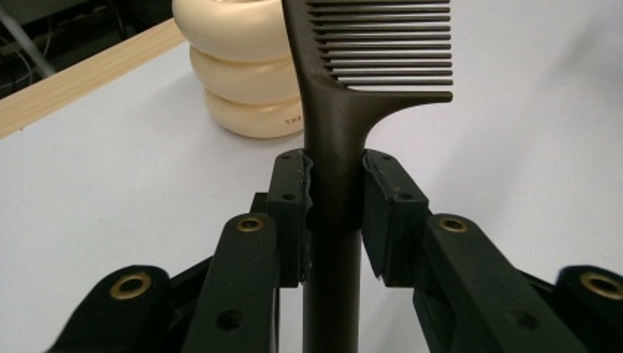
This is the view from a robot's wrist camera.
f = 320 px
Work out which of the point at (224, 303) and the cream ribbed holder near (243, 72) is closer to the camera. That's the point at (224, 303).
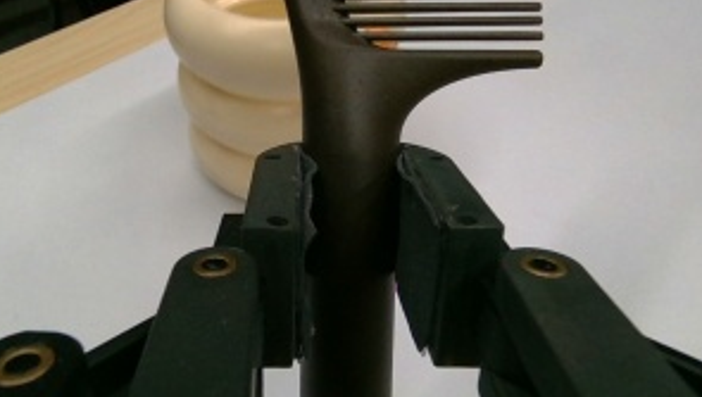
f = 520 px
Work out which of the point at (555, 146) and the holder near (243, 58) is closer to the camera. That's the holder near (243, 58).
